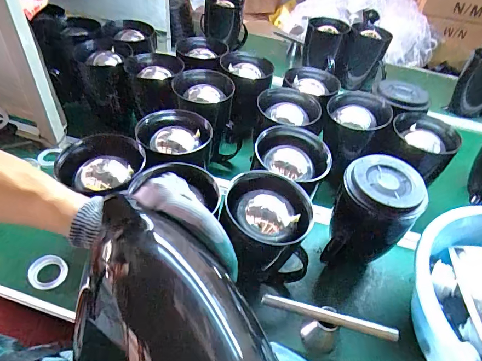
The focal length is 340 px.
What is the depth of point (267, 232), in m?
0.483
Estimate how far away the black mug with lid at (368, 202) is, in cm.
56.3
